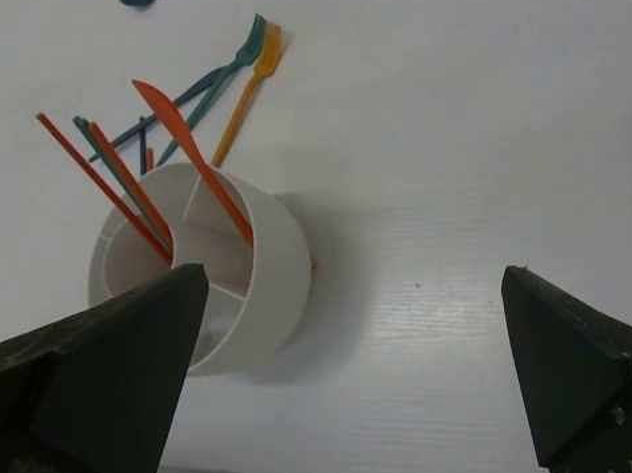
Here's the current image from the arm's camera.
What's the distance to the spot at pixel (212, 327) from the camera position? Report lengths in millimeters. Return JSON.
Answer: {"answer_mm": 410}
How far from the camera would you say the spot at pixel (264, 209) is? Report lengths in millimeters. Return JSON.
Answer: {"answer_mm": 353}
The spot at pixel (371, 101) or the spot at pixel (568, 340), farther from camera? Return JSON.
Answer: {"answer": "spot at pixel (371, 101)"}
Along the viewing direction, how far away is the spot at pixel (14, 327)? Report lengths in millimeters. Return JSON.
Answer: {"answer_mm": 583}
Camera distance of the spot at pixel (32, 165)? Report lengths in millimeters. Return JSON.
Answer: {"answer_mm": 625}
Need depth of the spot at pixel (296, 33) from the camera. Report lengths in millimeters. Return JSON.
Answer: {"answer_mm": 474}
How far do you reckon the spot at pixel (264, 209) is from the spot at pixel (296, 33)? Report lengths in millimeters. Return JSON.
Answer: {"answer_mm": 207}
